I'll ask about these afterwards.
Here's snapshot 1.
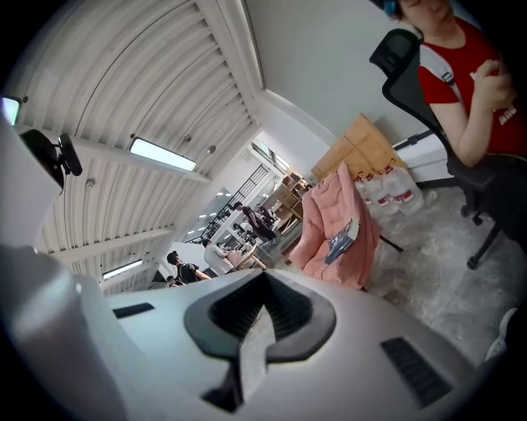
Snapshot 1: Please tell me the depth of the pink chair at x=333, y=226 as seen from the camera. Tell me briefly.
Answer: Maybe 91.6 centimetres.
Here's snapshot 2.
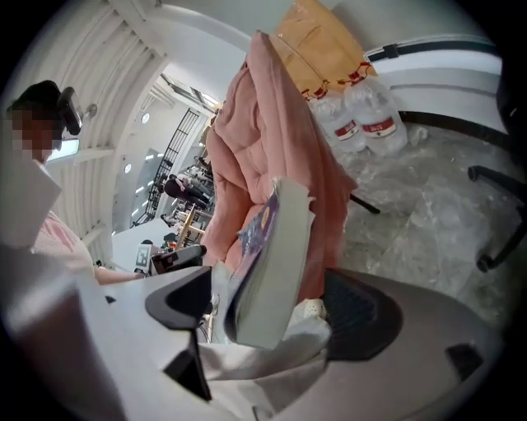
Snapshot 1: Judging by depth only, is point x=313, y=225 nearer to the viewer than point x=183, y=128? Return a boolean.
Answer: true
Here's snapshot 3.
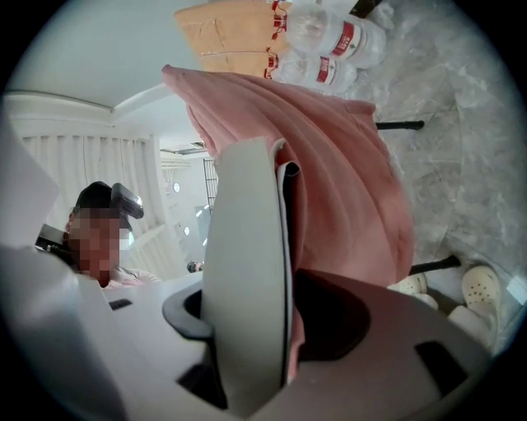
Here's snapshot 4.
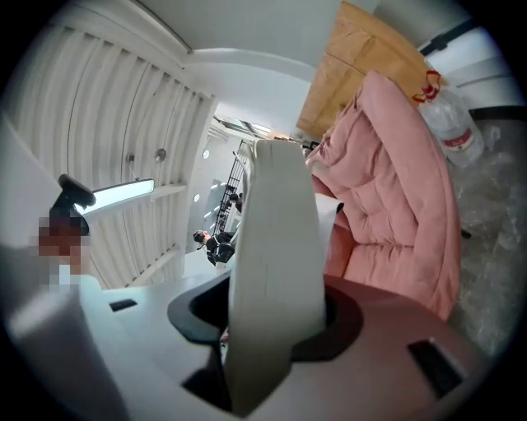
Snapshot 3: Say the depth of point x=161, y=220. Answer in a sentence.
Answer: Point x=161, y=220 sits about 210.5 centimetres away.
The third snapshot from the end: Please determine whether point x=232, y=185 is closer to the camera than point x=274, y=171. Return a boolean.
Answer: false
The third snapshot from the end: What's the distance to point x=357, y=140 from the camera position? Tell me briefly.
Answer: Maybe 61.8 centimetres.
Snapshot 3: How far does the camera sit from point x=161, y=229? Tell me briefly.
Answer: Looks like 202.8 centimetres.
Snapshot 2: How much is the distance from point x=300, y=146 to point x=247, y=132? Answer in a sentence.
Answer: It comes to 32.7 centimetres.
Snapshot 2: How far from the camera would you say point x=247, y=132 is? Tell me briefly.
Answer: Looks like 40.8 centimetres.
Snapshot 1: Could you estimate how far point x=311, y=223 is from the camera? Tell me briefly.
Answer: Roughly 106.5 centimetres.
